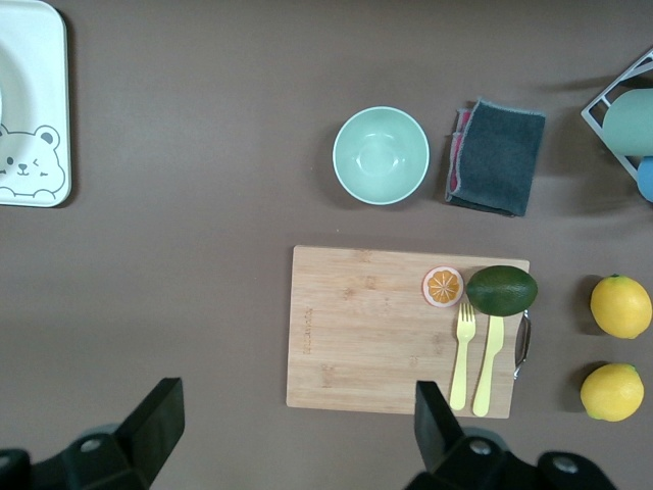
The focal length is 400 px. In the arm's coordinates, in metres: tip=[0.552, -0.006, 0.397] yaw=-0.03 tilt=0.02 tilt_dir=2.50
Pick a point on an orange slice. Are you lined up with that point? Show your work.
Orange slice: at (443, 288)
Spot straight below the gripper: (323, 261)
Offset right in the picture ≈ 0.165 m
Offset up in the picture ≈ -0.038 m
Picture right, in the arm's axes = (cos(yaw), sin(yaw)) = (cos(-0.03), sin(-0.03)) = (1.000, -0.030)
Picture up, in the arm's axes = (-sin(yaw), cos(yaw)) = (0.030, 1.000)
Move = offset right × picture right + offset up × picture up = 0.165 × (1.000, -0.030) + (-0.038) × (0.030, 1.000) = (0.164, -0.043) m
Goal = tip + move = (0.552, -0.006) + (0.164, -0.043) = (0.716, -0.049) m
Length of the move = √(0.164² + (-0.043)²) = 0.170 m
Lined up (within 0.02 m)? 0.170 ≥ 0.02, so no
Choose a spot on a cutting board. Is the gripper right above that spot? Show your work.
Cutting board: at (368, 337)
Spot straight below the gripper: (323, 261)
Offset right in the picture ≈ 0.062 m
Offset up in the picture ≈ -0.110 m
Picture right, in the arm's axes = (cos(yaw), sin(yaw)) = (cos(-0.03), sin(-0.03)) = (1.000, -0.030)
Picture up, in the arm's axes = (-sin(yaw), cos(yaw)) = (0.030, 1.000)
Move = offset right × picture right + offset up × picture up = 0.062 × (1.000, -0.030) + (-0.110) × (0.030, 1.000) = (0.059, -0.112) m
Goal = tip + move = (0.552, -0.006) + (0.059, -0.112) = (0.611, -0.118) m
Length of the move = √(0.059² + (-0.112)²) = 0.127 m
Lined up (within 0.02 m)? 0.127 ≥ 0.02, so no
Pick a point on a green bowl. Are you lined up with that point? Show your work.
Green bowl: at (382, 145)
Spot straight below the gripper: (323, 261)
Offset right in the picture ≈ 0.079 m
Offset up in the picture ≈ 0.155 m
Picture right, in the arm's axes = (cos(yaw), sin(yaw)) = (cos(-0.03), sin(-0.03)) = (1.000, -0.030)
Picture up, in the arm's axes = (-sin(yaw), cos(yaw)) = (0.030, 1.000)
Move = offset right × picture right + offset up × picture up = 0.079 × (1.000, -0.030) + 0.155 × (0.030, 1.000) = (0.084, 0.153) m
Goal = tip + move = (0.552, -0.006) + (0.084, 0.153) = (0.636, 0.147) m
Length of the move = √(0.084² + 0.153²) = 0.175 m
Lined up (within 0.02 m)? 0.175 ≥ 0.02, so no
